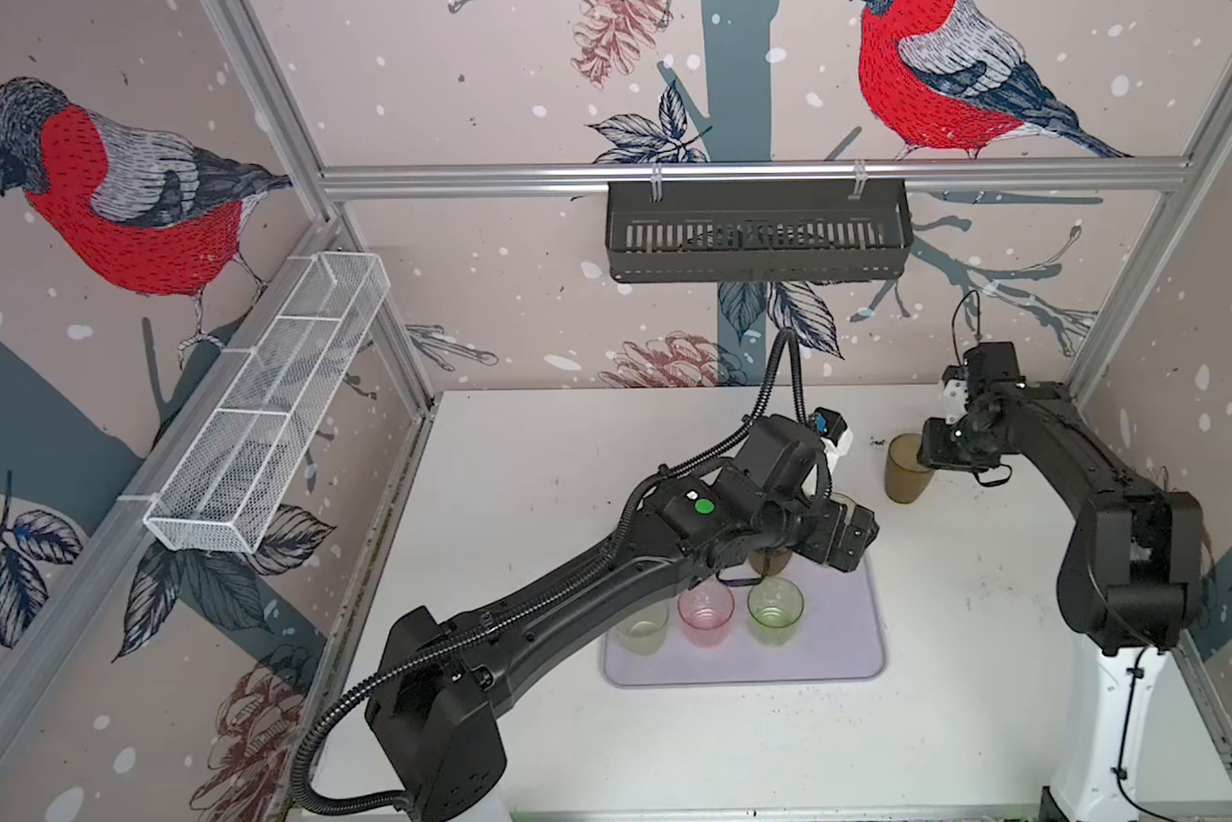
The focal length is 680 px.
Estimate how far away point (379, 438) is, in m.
1.166
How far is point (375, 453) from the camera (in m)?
1.170
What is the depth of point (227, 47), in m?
0.794
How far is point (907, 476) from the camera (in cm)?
102.9
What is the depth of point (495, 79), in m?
0.876
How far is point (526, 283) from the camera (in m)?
1.099
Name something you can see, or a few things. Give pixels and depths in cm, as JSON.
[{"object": "black hanging wire basket", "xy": [857, 230], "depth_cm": 95.2}, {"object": "white wire mesh shelf", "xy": [231, 476], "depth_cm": 72.4}, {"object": "aluminium frame top rail", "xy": [340, 179], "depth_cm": 93.5}]
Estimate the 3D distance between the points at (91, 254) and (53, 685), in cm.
38.1
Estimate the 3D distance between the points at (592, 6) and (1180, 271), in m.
0.901
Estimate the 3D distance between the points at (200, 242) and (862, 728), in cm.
96.1
